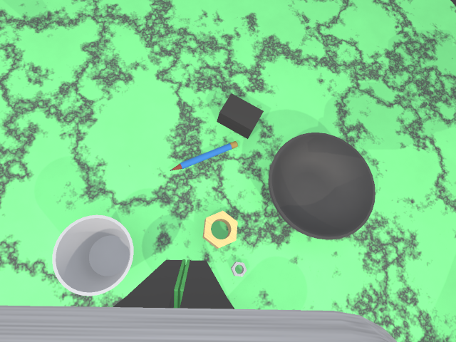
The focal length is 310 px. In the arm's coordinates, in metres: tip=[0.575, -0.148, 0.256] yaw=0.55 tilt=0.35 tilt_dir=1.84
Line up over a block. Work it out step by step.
Block: at (239, 115)
Spot straight below the gripper: (180, 265)
Gap right in the picture ≈ 0.067 m
Gap up in the picture ≈ 0.189 m
Picture right, in the arm's axes = (cos(yaw), sin(yaw)) = (cos(0.55), sin(0.55)) = (0.853, 0.523)
Picture up, in the arm's axes = (-sin(yaw), cos(yaw)) = (-0.523, 0.853)
Move = gap right × picture right + gap up × picture up = 0.067 × (0.853, 0.523) + 0.189 × (-0.523, 0.853) = (-0.042, 0.196) m
Target = tip + move = (0.575, -0.148) + (-0.042, 0.196) = (0.533, 0.048) m
Distance to move = √((-0.042)² + 0.196²) = 0.200 m
Lined up before the move (within 0.02 m)? 0.200 ≥ 0.02, so no
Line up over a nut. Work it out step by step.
Nut: at (230, 226)
Spot straight below the gripper: (180, 265)
Gap right in the picture ≈ 0.057 m
Gap up in the picture ≈ 0.046 m
Picture right, in the arm's axes = (cos(yaw), sin(yaw)) = (cos(0.55), sin(0.55)) = (0.853, 0.523)
Picture up, in the arm's axes = (-sin(yaw), cos(yaw)) = (-0.523, 0.853)
Move = gap right × picture right + gap up × picture up = 0.057 × (0.853, 0.523) + 0.046 × (-0.523, 0.853) = (0.025, 0.069) m
Target = tip + move = (0.575, -0.148) + (0.025, 0.069) = (0.600, -0.079) m
Distance to move = √(0.025² + 0.069²) = 0.073 m
Lined up before the move (within 0.02 m)? 0.073 ≥ 0.02, so no
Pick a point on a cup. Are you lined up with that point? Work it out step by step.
Cup: at (92, 255)
Spot straight below the gripper: (180, 265)
Gap right in the picture ≈ -0.102 m
Gap up in the picture ≈ 0.010 m
Picture right, in the arm's axes = (cos(yaw), sin(yaw)) = (cos(0.55), sin(0.55)) = (0.853, 0.523)
Picture up, in the arm's axes = (-sin(yaw), cos(yaw)) = (-0.523, 0.853)
Move = gap right × picture right + gap up × picture up = -0.102 × (0.853, 0.523) + 0.010 × (-0.523, 0.853) = (-0.092, -0.045) m
Target = tip + move = (0.575, -0.148) + (-0.092, -0.045) = (0.483, -0.193) m
Distance to move = √((-0.092)² + (-0.045)²) = 0.102 m
Lined up (within 0.02 m)? 0.102 ≥ 0.02, so no
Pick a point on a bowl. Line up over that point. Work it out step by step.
Bowl: at (321, 186)
Spot straight below the gripper: (180, 265)
Gap right in the picture ≈ 0.184 m
Gap up in the picture ≈ 0.105 m
Picture right, in the arm's axes = (cos(yaw), sin(yaw)) = (cos(0.55), sin(0.55)) = (0.853, 0.523)
Picture up, in the arm's axes = (-sin(yaw), cos(yaw)) = (-0.523, 0.853)
Move = gap right × picture right + gap up × picture up = 0.184 × (0.853, 0.523) + 0.105 × (-0.523, 0.853) = (0.102, 0.186) m
Target = tip + move = (0.575, -0.148) + (0.102, 0.186) = (0.677, 0.038) m
Distance to move = √(0.102² + 0.186²) = 0.212 m
Lined up before the move (within 0.02 m)? 0.212 ≥ 0.02, so no
